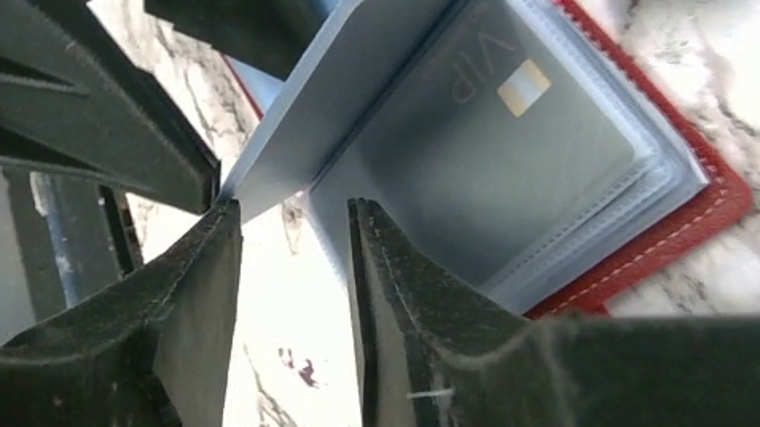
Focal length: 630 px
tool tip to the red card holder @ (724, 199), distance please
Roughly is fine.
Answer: 9 centimeters
